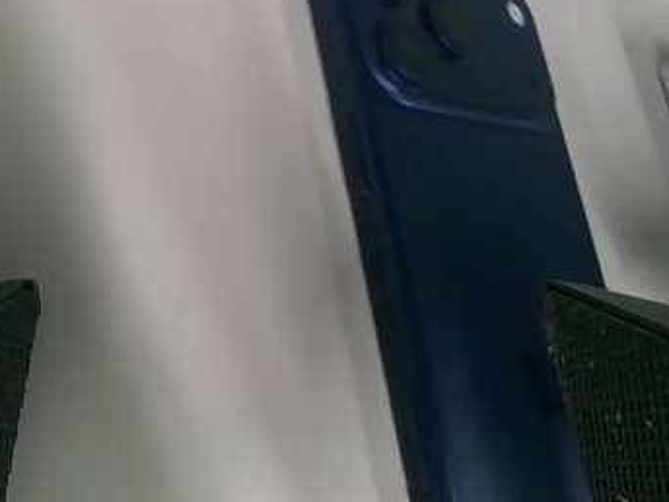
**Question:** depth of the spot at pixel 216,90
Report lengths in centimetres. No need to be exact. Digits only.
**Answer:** 13

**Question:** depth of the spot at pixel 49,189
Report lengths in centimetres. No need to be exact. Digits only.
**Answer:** 11

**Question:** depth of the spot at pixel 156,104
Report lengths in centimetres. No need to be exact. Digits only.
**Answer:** 12

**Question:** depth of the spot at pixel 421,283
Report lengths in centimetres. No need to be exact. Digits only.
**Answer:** 15

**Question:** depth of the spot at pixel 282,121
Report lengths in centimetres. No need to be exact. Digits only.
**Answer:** 15

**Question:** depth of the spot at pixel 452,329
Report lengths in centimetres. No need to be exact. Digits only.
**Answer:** 15

